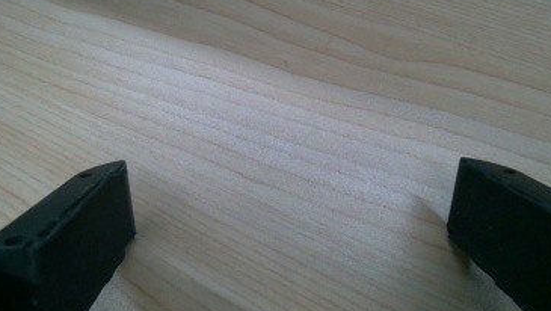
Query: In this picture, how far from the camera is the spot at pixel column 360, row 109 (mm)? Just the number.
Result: 117
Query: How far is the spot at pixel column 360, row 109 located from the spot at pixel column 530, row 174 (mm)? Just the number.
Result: 58
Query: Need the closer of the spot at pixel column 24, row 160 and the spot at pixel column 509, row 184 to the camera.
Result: spot at pixel column 509, row 184
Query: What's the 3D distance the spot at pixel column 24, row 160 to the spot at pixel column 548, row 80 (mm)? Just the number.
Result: 189
